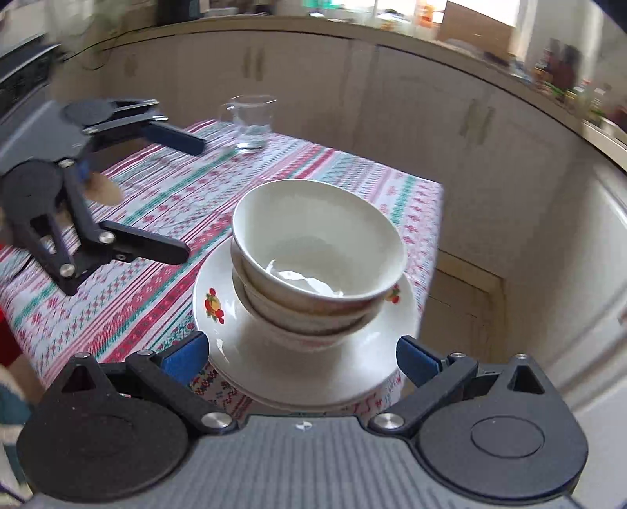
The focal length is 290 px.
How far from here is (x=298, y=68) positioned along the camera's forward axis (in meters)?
0.87

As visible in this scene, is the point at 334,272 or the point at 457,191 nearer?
the point at 334,272

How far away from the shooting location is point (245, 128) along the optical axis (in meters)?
0.48

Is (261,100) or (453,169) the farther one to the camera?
(453,169)

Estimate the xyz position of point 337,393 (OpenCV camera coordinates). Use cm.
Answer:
(2.1, 8.1, 17.8)

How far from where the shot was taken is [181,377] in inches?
4.04

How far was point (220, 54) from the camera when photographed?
92.6cm

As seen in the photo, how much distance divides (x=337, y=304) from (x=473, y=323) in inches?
41.20

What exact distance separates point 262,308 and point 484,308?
3.778ft

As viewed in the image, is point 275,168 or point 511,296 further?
point 511,296

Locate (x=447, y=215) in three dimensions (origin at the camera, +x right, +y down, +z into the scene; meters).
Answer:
(0.537, -0.203, 0.997)

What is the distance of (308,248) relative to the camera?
0.726ft

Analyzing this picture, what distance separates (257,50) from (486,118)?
0.85 metres

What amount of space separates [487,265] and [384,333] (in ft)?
3.46

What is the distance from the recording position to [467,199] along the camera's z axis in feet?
3.01

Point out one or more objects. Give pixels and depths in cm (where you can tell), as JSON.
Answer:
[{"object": "patterned tablecloth", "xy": [156, 219], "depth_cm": 34.8}, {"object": "glass mug", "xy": [250, 121]}]

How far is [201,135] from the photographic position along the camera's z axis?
552 millimetres

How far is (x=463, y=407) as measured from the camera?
58mm
